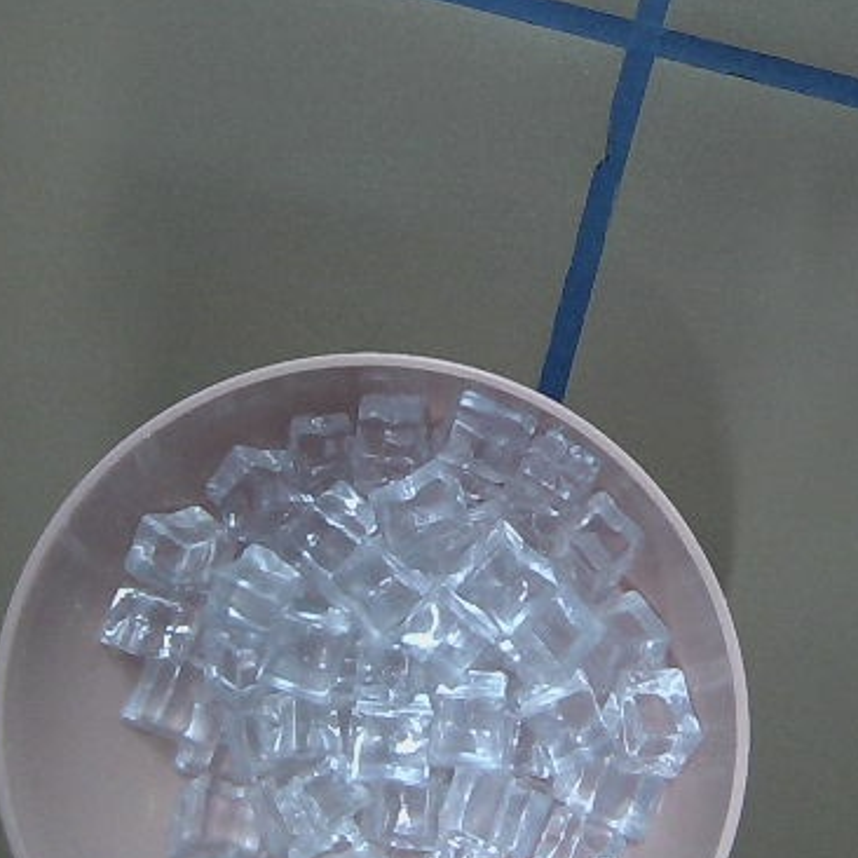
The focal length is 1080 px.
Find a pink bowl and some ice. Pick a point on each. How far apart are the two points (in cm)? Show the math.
Pink bowl: at (87, 786), depth ≈ 32.1 cm
Ice: at (659, 725), depth ≈ 32.8 cm
Difference across the image ≈ 17.1 cm
Depth difference = 32.8 − 32.1 = 0.7 cm
Straight-line distance = √(difference across the image² + depth difference²) = √(17.1² + 0.7²) = 17.1 cm
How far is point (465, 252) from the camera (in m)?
0.381
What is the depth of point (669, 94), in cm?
37.9
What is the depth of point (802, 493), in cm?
38.3
